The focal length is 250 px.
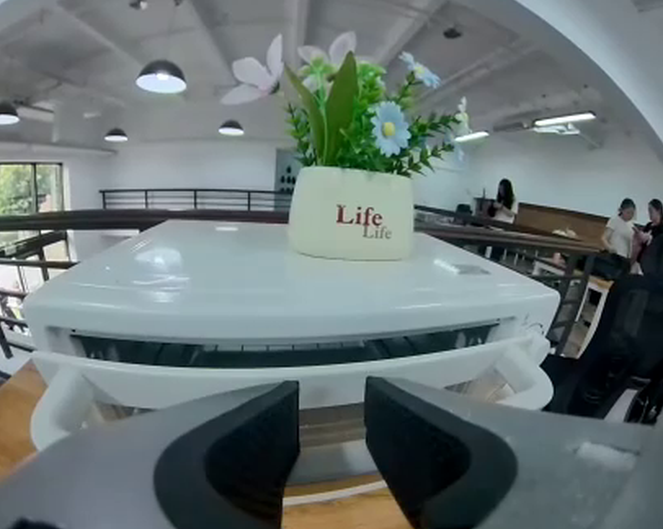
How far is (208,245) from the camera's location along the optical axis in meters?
0.21

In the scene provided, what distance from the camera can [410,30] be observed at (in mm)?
2470

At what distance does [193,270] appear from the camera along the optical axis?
0.520ft

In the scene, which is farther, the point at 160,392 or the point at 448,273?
the point at 448,273

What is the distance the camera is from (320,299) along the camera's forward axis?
0.458 ft

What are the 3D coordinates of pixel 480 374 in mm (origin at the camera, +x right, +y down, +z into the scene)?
(101, 76, 145)

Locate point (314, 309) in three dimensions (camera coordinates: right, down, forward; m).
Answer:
(-0.009, 0.024, 0.131)

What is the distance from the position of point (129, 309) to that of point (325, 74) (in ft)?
0.68

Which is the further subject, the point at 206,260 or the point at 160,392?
the point at 206,260

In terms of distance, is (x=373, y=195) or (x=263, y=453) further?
(x=373, y=195)

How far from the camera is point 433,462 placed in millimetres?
62

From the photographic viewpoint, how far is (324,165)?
0.649ft

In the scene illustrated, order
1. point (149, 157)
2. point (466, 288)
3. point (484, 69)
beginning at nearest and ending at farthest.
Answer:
1. point (466, 288)
2. point (484, 69)
3. point (149, 157)

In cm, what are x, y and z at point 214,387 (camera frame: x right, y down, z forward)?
(-5.8, 6.2, 11.0)

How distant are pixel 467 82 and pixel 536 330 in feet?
16.70

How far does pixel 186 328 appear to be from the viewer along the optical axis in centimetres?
11.5

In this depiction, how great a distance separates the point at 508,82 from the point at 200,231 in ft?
17.33

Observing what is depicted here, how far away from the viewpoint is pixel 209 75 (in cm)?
341.4

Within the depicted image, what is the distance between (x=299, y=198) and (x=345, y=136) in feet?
0.21

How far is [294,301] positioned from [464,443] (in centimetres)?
10.4

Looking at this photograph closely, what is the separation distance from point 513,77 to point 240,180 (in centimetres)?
562.4

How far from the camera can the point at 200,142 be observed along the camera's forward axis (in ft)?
14.83

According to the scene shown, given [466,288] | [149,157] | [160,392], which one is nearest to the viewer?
[160,392]
